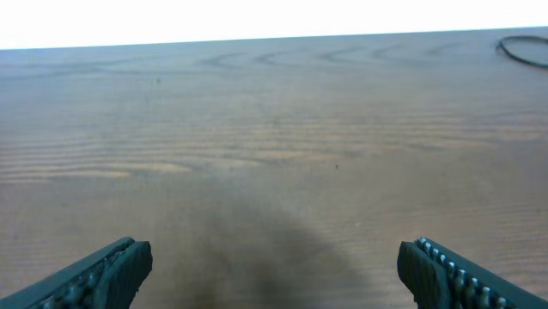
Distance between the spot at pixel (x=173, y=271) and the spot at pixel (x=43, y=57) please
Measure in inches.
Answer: About 19.9 inches, straight-line.
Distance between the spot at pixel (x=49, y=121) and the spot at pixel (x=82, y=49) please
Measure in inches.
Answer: About 9.3 inches, straight-line.
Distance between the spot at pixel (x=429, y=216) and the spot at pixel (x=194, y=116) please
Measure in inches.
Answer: About 11.2 inches, straight-line.
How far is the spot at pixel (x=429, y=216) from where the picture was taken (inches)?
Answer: Maybe 9.7 inches.
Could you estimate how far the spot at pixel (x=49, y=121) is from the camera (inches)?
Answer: Depth: 13.8 inches.
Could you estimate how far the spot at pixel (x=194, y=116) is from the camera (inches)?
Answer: Roughly 14.0 inches.
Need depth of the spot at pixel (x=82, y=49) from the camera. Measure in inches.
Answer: Maybe 20.2 inches.
